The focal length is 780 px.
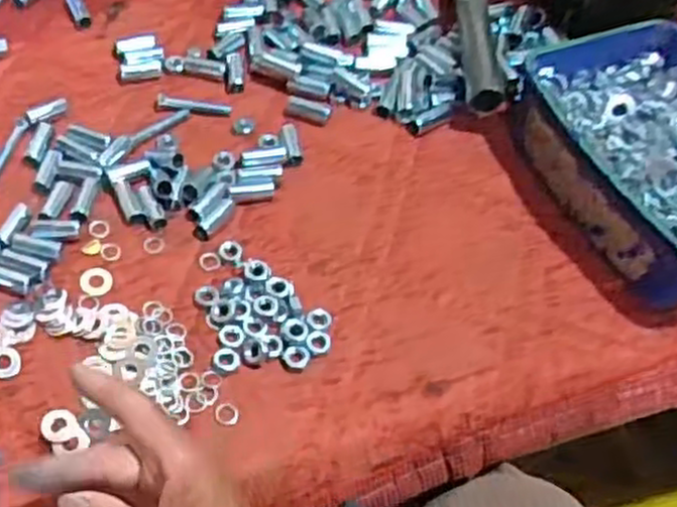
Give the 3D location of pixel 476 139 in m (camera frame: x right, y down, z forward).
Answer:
(0.099, -0.083, 0.648)

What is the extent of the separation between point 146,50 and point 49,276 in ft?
0.748

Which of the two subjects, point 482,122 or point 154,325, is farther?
point 482,122

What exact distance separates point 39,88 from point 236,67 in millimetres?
156

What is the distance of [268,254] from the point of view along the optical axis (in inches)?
21.62

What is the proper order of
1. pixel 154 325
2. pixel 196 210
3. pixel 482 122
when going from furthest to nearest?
pixel 482 122
pixel 196 210
pixel 154 325

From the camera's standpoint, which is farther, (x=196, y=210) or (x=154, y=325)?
(x=196, y=210)

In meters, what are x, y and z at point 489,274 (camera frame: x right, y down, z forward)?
(0.099, 0.018, 0.568)

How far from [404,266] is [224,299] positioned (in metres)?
0.129

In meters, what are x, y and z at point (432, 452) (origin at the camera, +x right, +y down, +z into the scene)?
(0.057, 0.126, 0.496)

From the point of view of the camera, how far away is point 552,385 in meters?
0.528

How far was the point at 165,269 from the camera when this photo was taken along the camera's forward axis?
1.721 feet

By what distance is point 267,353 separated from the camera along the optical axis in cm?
49.8

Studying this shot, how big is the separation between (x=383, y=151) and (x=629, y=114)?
18.3 centimetres

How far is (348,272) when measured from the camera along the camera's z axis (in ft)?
1.803

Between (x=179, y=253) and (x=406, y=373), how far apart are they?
17.2 cm

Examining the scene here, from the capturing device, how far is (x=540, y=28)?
0.709 meters

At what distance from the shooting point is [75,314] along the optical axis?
48.7 centimetres

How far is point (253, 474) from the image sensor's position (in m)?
0.453

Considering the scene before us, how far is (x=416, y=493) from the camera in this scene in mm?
496

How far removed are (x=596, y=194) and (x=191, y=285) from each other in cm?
27.7

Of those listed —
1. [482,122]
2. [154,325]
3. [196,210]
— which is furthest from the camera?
[482,122]
